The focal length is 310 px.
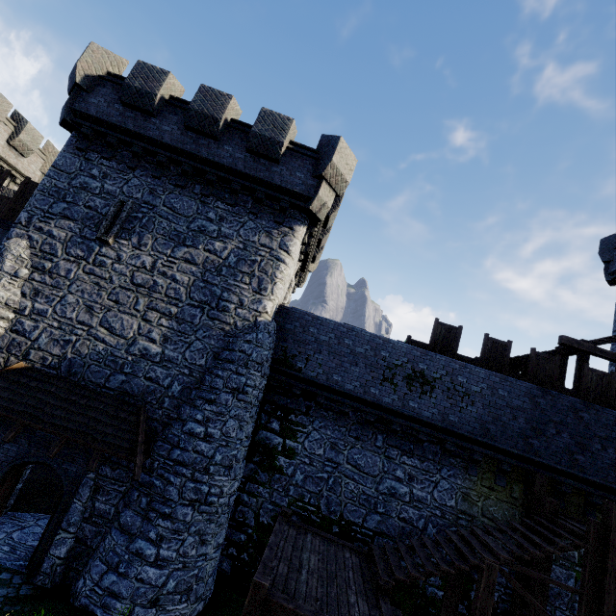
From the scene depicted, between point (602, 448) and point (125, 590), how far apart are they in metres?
15.6

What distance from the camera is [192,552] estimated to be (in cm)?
891

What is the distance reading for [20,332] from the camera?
10305 millimetres

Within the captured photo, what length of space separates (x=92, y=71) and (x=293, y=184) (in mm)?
8826

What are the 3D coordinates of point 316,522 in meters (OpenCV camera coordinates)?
(0.30, 7.80, 11.22)

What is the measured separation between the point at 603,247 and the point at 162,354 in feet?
90.5

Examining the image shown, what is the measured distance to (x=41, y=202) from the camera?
11.3 meters

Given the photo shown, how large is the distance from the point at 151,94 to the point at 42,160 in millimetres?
16090

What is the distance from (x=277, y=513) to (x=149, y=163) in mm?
14209

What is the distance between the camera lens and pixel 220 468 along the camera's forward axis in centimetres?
955

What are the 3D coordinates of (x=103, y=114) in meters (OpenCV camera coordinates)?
(-7.80, -7.40, 11.75)

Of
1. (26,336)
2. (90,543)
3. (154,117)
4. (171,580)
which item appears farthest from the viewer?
(154,117)

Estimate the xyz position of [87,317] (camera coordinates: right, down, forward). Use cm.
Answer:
(-761, 32, 1062)

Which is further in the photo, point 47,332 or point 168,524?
point 47,332

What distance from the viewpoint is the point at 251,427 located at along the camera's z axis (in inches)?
422

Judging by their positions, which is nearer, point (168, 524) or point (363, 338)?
point (168, 524)

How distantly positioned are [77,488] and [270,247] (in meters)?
10.0

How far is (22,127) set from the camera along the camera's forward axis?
19031 millimetres

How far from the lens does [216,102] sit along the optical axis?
11758mm

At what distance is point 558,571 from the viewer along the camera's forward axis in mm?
10383

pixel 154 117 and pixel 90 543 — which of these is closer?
pixel 90 543

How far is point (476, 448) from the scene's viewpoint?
11156mm

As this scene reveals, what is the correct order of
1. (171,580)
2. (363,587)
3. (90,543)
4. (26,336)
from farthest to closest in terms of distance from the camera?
(26,336) > (90,543) > (171,580) > (363,587)
